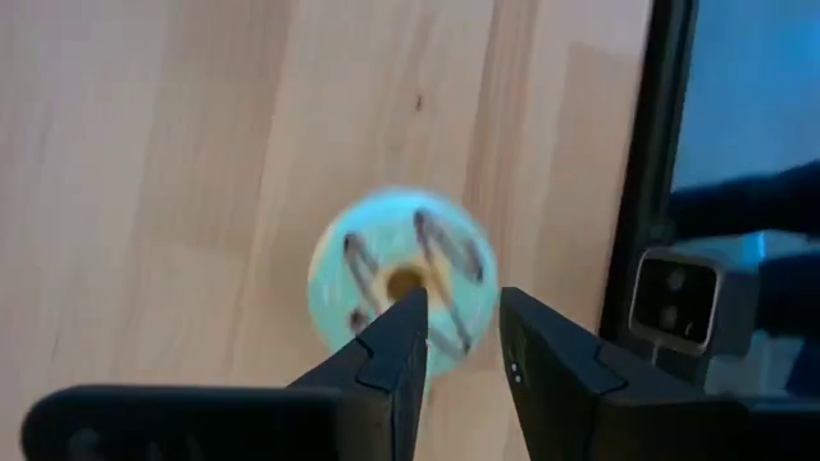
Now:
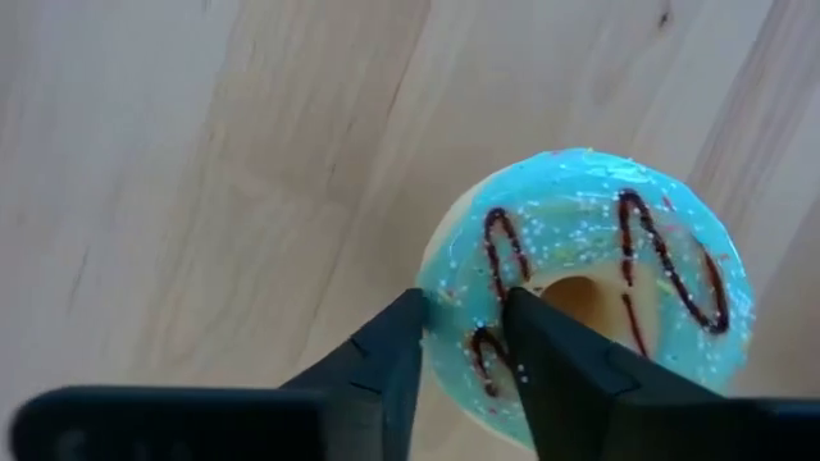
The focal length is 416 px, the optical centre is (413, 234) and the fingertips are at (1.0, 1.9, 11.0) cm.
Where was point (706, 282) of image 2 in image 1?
[466, 253]
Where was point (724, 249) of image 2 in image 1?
[474, 230]
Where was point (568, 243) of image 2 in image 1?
[392, 248]
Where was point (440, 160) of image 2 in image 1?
[300, 208]
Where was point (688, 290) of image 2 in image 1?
[458, 261]
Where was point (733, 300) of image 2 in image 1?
[482, 261]
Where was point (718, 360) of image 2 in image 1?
[483, 300]
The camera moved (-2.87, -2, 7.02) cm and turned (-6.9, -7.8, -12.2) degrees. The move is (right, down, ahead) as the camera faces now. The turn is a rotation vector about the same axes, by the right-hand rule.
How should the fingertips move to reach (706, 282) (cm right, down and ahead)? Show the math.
In image 1: (466, 253)
Lens distortion: small
With the camera's turn undone = (466, 253) rotated by (6.9, 7.8, 12.2) degrees = (525, 220)
Disparity in x = 525 - 706 = -181 px
Pixels from centre = 525 - 413 = 112 px
Depth = (focal length × move right - pixels from centre × move ahead) / disparity = (416 × (-2.87) - 112 × 7.02) / (-181) = (-1193.92 - 786.24) / (-181) = -1980.16 / (-181) = 10.9 cm
Right of the camera = (x - centre x) × depth / focal length = (706 - 413) × 10.9 / 416 = 7.7 cm
Down from the camera = (y - centre y) × depth / focal length = (282 - 234) × 10.9 / 416 = 1.3 cm
Offset = (right, down, depth) - fingertips = (7.7, 1.3, 10.9) - (1.0, 1.9, 11.0) = (6.7, -0.6, -0.1) cm
Between the fingers? no
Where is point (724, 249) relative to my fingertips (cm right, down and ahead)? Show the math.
In image 1: (474, 230)
Lens distortion: small
With the camera's turn undone = (474, 230) rotated by (6.9, 7.8, 12.2) degrees = (539, 199)
Disparity in x = 539 - 724 = -185 px
Pixels from centre = 539 - 413 = 126 px
Depth = (focal length × move right - pixels from centre × move ahead) / disparity = (416 × (-2.87) - 126 × 7.02) / (-185) = (-1193.92 - 884.52) / (-185) = -2078.44 / (-185) = 11.2 cm
Right of the camera = (x - centre x) × depth / focal length = (724 - 413) × 11.2 / 416 = 8.4 cm
Down from the camera = (y - centre y) × depth / focal length = (249 - 234) × 11.2 / 416 = 0.4 cm
Offset = (right, down, depth) - fingertips = (8.4, 0.4, 11.2) - (1.0, 1.9, 11.0) = (7.4, -1.5, 0.2) cm
Between the fingers? no
